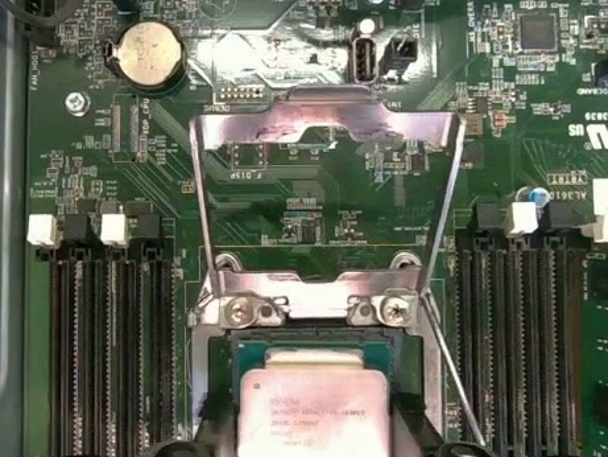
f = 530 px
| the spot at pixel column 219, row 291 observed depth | 6 in. |
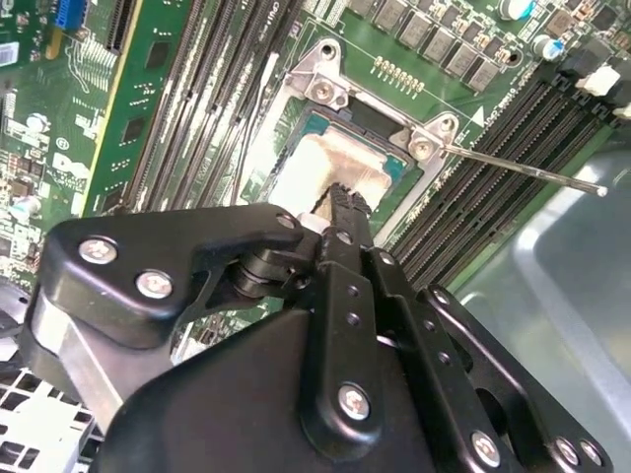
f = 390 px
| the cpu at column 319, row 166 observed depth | 6 in. |
